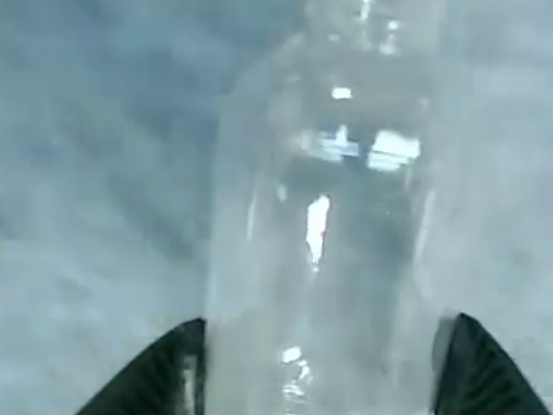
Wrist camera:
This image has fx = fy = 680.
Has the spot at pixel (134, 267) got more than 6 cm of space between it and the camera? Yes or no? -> yes
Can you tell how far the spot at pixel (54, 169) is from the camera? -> 12.9 cm
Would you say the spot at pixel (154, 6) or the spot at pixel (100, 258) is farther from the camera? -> the spot at pixel (100, 258)
